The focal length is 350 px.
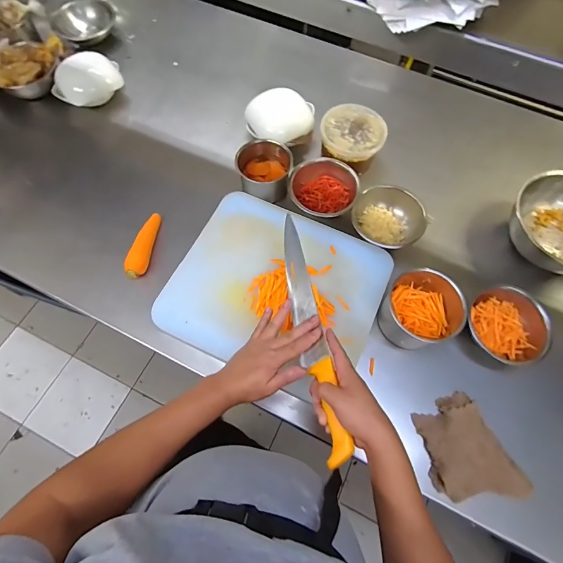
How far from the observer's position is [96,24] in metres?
1.058

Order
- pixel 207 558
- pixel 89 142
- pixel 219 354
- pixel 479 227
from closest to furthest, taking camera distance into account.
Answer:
pixel 207 558 < pixel 219 354 < pixel 479 227 < pixel 89 142

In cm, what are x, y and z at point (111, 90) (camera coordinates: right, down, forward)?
(-44.6, -50.0, 93.0)

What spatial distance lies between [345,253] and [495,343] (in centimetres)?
32.7

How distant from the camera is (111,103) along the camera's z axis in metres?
0.957

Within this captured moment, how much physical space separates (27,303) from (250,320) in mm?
1537

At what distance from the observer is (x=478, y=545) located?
4.257ft

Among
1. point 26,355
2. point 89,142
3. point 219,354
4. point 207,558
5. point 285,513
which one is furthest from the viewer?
point 26,355

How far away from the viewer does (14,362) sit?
1550 millimetres

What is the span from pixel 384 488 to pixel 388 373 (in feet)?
1.025

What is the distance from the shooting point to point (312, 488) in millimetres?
397

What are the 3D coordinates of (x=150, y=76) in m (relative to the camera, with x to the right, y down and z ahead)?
(-0.369, -0.579, 1.000)

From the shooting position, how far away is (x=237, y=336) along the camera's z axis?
0.652 meters

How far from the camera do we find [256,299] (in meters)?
0.681

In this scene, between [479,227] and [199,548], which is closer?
[199,548]

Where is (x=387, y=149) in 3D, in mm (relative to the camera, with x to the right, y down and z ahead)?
(346, -431, 1161)

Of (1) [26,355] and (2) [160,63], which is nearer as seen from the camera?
(2) [160,63]

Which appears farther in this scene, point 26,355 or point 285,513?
point 26,355

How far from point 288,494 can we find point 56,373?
1524 mm

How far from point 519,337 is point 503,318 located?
47mm

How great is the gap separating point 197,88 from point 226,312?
2.246ft

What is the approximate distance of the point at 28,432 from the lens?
4.785ft

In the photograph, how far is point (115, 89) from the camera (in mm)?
937
